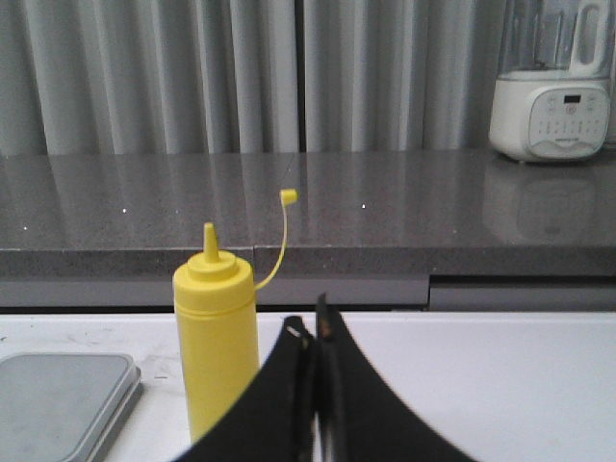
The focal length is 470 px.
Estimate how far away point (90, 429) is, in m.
0.39
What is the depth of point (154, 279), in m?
0.63
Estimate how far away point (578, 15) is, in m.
0.88
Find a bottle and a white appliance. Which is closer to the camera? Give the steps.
Bottle: at (215, 289), depth ≈ 34.6 cm
White appliance: at (551, 108), depth ≈ 89.1 cm
Compare the depths: 34.6 < 89.1
Closer: bottle
